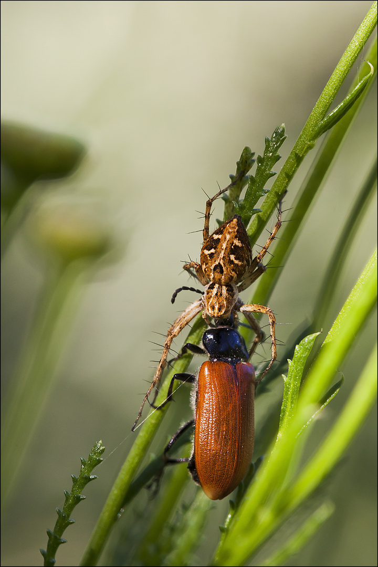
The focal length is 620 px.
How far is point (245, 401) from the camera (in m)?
0.046
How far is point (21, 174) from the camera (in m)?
0.055
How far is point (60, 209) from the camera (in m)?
0.063
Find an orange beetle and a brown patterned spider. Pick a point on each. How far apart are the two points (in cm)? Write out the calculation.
Orange beetle: at (220, 413), depth ≈ 4.8 cm
Brown patterned spider: at (222, 284), depth ≈ 5.1 cm
Gap across the image ≈ 1.0 cm
Depth gap = 5.1 - 4.8 = 0.3 cm
Straight-line distance = sqrt(gap across the image^2 + depth gap^2) = sqrt(1.0^2 + 0.3^2) = 1.0 cm
